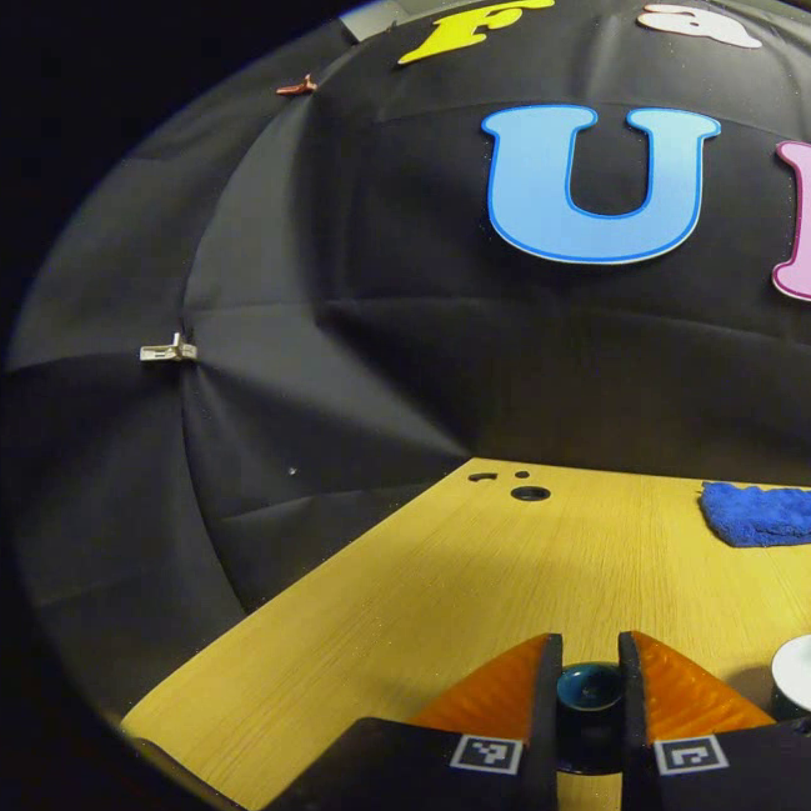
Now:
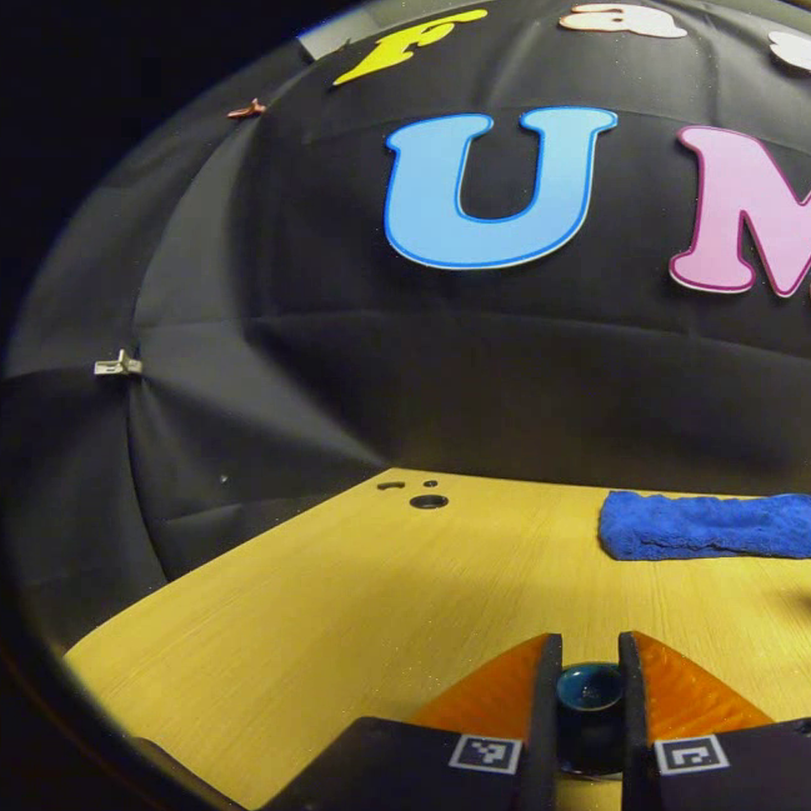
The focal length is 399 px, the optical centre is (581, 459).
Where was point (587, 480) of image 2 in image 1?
[674, 472]
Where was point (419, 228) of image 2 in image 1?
[527, 217]
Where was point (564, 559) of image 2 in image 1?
[687, 547]
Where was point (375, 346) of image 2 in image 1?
[471, 335]
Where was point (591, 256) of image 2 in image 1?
[699, 259]
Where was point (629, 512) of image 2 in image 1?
[734, 503]
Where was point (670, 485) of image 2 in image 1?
[753, 478]
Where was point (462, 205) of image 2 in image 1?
[573, 198]
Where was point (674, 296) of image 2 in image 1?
[773, 302]
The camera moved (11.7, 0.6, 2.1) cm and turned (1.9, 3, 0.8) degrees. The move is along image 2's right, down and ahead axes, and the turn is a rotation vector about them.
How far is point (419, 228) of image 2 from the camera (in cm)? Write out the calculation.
In image 1: (527, 217)
Lens distortion: too large to triangulate
Depth ≈ 42.9 cm
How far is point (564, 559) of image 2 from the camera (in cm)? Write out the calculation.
In image 1: (687, 547)
Lens distortion: too large to triangulate
Depth ≈ 40.5 cm
